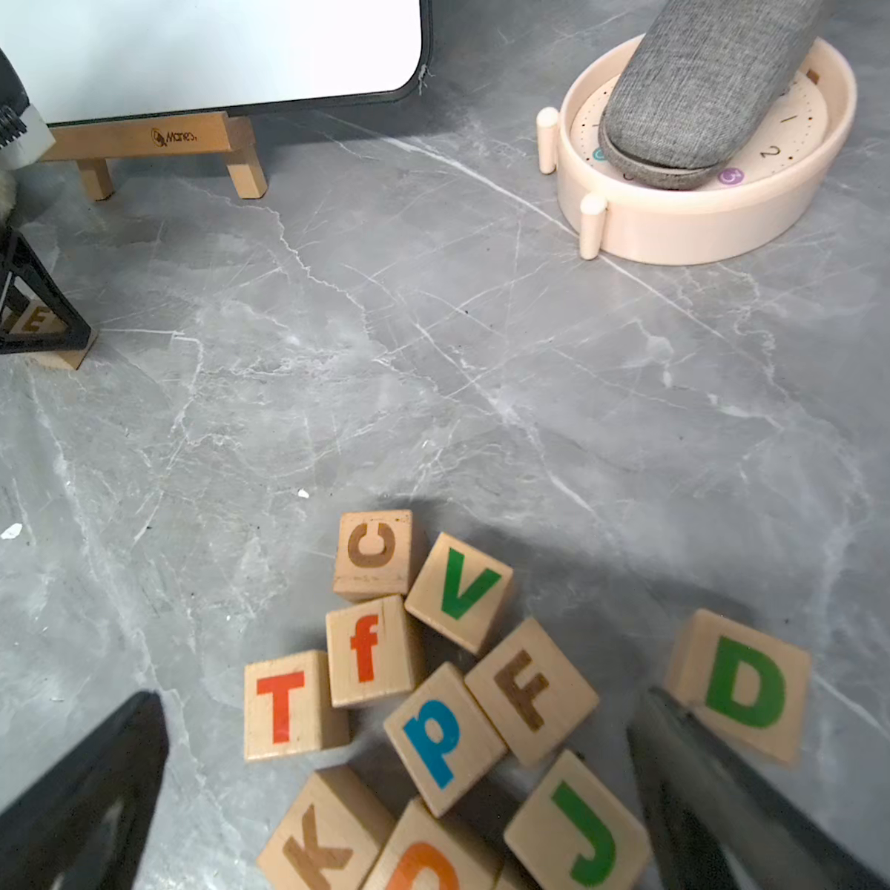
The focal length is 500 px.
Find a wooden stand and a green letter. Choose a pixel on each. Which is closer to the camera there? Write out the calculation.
Wooden stand: pixel (185, 134), depth ≈ 32.3 cm
Green letter: pixel (754, 715), depth ≈ 14.1 cm
Compare the depths: 14.1 < 32.3
Answer: green letter
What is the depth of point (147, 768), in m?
0.09
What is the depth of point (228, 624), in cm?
22.5
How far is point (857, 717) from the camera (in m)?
0.16
